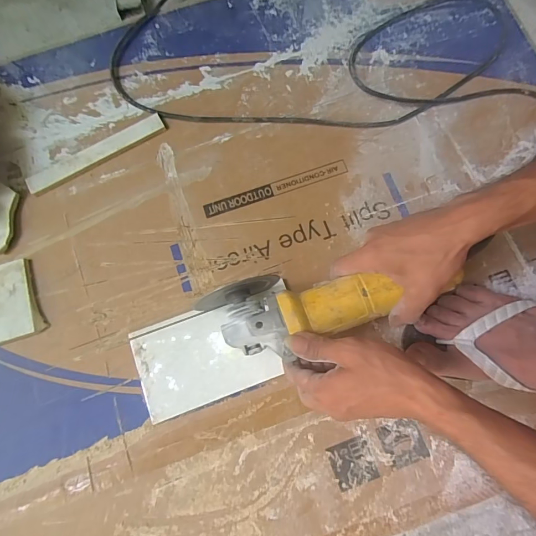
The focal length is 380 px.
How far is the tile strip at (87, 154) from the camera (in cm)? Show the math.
Endpoints: (27, 189), (163, 120)
Actual span ~ 21.4 cm
Span in the image = sqrt((163 - 27)**2 + (189 - 120)**2) = 153 px
Distance from the camera = focal length * actual span / span in the image = 380 * 21.4 / 153 = 53.2 cm
